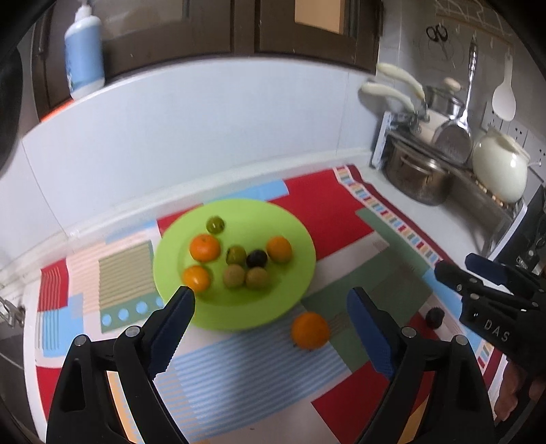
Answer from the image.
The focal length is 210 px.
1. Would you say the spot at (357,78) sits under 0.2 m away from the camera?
no
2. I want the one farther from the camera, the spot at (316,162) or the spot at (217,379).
the spot at (316,162)
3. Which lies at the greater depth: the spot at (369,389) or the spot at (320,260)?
the spot at (320,260)
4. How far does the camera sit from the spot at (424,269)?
about 0.270 m
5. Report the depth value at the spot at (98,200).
about 0.248 m
